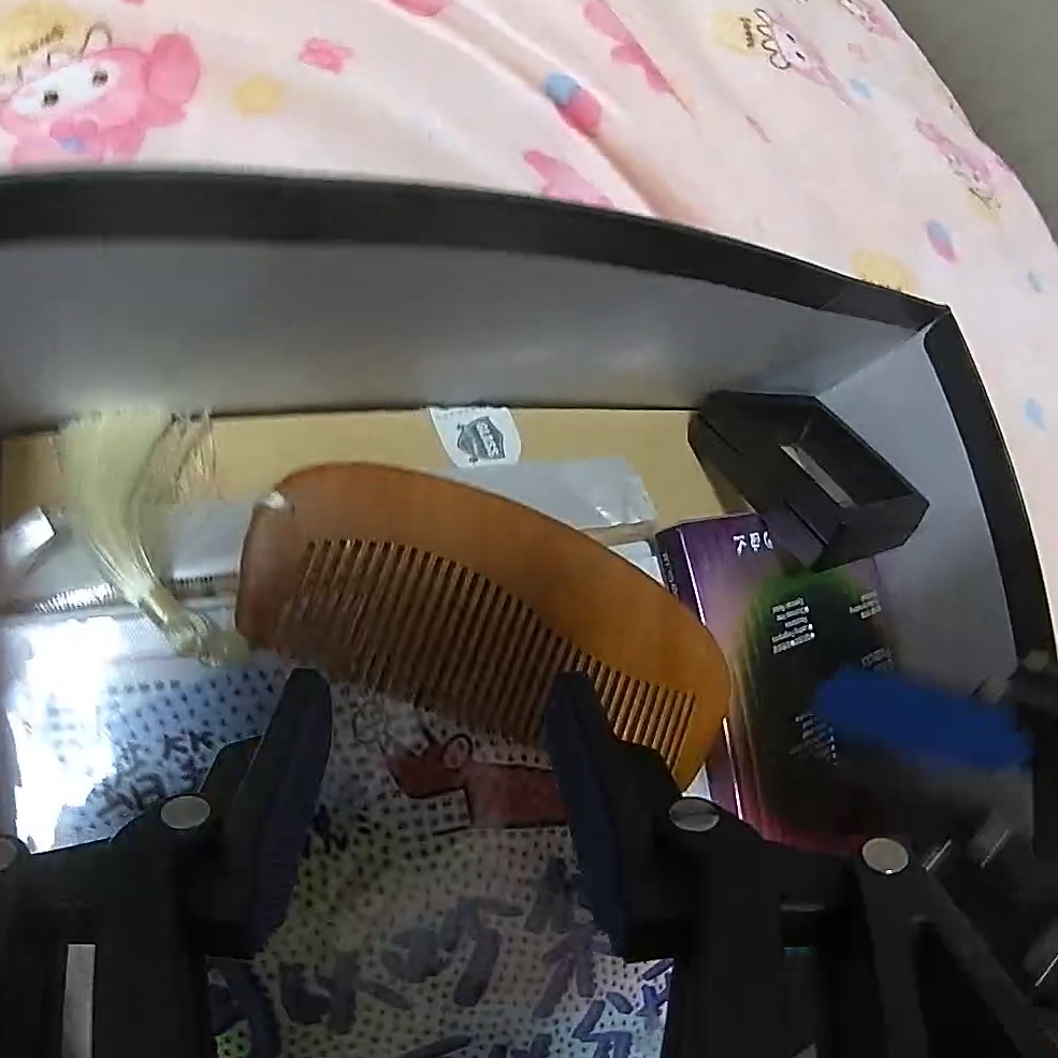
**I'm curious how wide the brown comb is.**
about 1.9 in

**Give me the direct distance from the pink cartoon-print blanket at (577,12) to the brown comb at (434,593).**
about 11.4 in

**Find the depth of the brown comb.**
about 5.5 in

